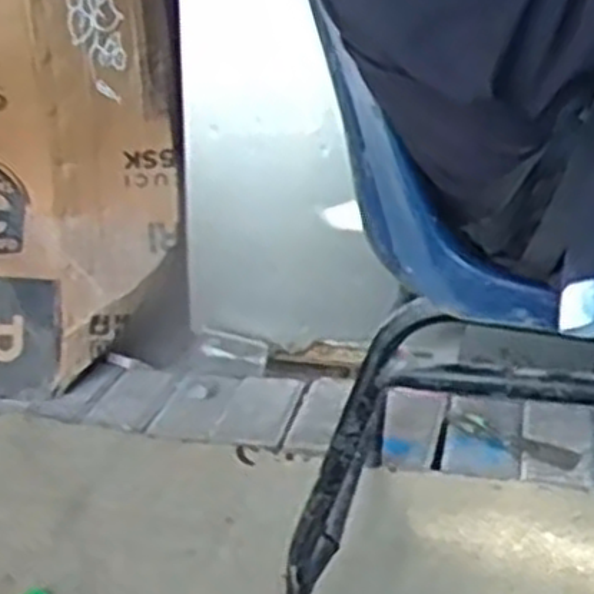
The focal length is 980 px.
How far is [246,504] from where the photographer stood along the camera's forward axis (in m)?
1.318

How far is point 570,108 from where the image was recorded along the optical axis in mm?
693

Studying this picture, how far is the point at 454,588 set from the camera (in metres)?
1.173

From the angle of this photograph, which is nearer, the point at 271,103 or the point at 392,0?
the point at 392,0

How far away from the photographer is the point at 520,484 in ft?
4.499

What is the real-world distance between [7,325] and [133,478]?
448 mm

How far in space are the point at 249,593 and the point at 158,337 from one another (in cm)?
66.8

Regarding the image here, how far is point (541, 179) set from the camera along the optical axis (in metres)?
0.710

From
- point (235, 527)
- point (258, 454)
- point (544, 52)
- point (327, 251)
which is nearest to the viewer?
point (544, 52)

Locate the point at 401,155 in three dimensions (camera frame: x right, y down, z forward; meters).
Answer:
(0.079, -0.108, 0.773)

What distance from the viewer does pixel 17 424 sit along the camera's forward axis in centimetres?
155.5

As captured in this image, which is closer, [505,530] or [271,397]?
[505,530]

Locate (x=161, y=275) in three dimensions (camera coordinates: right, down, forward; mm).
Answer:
(-234, -37, 1692)

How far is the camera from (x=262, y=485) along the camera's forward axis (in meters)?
1.378

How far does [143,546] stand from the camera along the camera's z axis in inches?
48.98

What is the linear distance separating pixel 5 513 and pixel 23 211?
60.0cm

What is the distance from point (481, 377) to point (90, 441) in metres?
0.793

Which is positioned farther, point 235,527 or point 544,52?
point 235,527

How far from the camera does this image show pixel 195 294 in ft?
5.683

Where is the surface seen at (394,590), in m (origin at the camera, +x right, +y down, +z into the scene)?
(0.116, 0.348, 1.158)

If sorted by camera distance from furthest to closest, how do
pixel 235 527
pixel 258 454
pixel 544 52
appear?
pixel 258 454, pixel 235 527, pixel 544 52

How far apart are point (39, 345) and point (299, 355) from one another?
0.446 meters

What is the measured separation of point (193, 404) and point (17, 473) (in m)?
0.381
